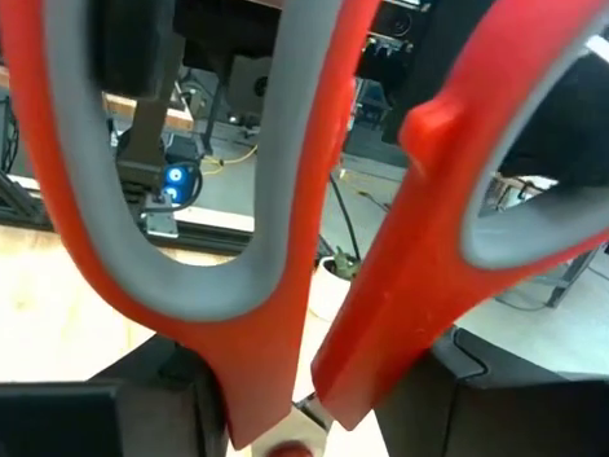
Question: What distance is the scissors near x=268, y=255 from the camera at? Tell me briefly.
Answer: About 5.9 centimetres from the camera.

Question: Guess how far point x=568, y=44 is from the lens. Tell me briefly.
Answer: 4.8 centimetres or so.

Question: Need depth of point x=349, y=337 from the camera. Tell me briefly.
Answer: Roughly 7.2 centimetres from the viewpoint.

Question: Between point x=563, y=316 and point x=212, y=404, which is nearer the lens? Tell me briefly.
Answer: Closer: point x=212, y=404

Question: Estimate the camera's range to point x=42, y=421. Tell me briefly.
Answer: Looks like 3.2 centimetres.

